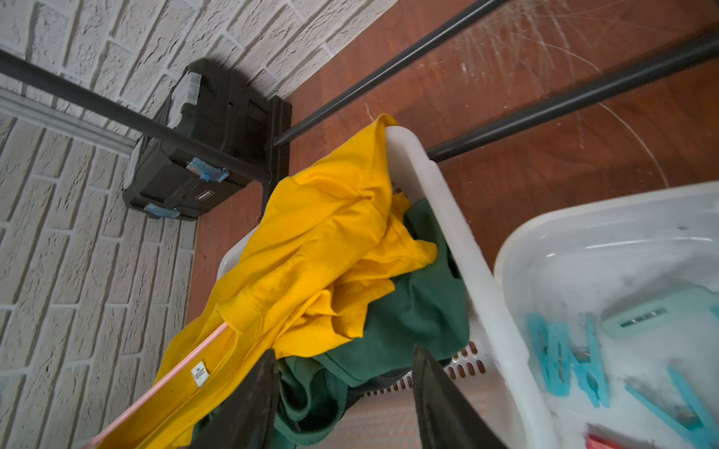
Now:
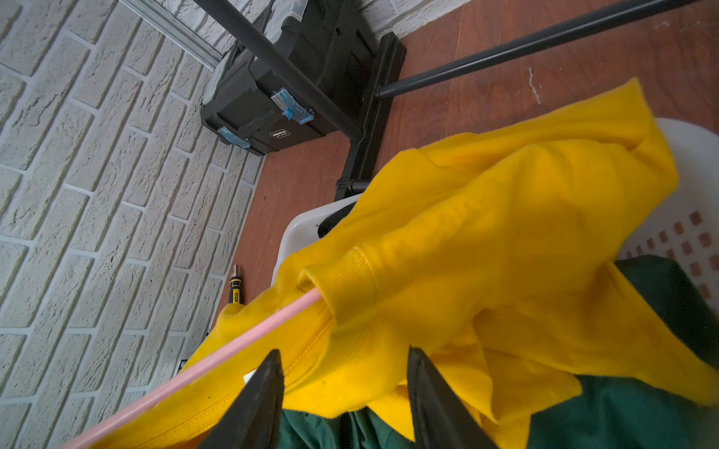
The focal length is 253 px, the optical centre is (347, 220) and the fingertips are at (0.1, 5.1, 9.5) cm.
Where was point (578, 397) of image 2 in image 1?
[394, 292]
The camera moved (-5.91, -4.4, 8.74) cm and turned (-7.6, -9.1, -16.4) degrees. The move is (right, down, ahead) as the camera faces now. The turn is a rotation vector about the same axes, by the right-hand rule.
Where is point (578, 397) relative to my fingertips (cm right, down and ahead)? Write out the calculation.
In image 1: (394, 292)
Lens distortion: small
With the camera's turn undone = (394, 292) rotated by (7.6, 9.1, 16.4) degrees = (416, 275)
Parallax in x = 416 - 578 = -162 px
Pixels from centre = 416 - 347 = 69 px
Depth = (focal length · move right - pixels from centre · move ahead) / parallax = (253 · (-5.91) - 69 · 8.74) / (-162) = (-1495.23 - 603.06) / (-162) = -2098.29 / (-162) = 13.0 cm
Right of the camera ≈ 11.9 cm
Down from the camera ≈ 8.5 cm
From the fingertips = (right, down, depth) - fingertips = (11.9, 8.5, 13.0) - (0.1, 5.1, 9.5) = (11.8, 3.4, 3.5) cm
Between the fingers? no
